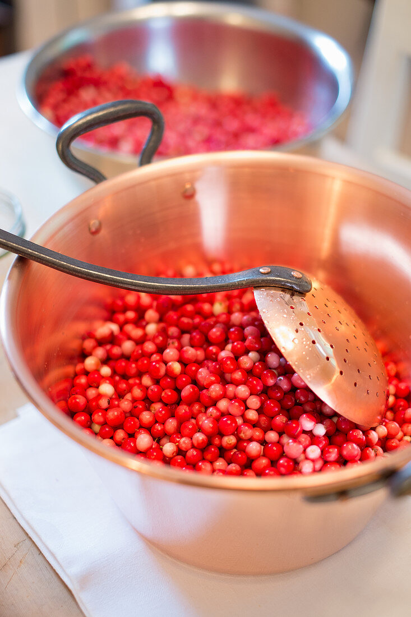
What distance is the pot handle at 101,121 from the camera at?

0.688 m

How far into the scene is the pile of red berries at 177,109, counting from the camera?

1.026 m

Tell me how long the pile of red berries at 177,109 is, end to end.

0.318 m

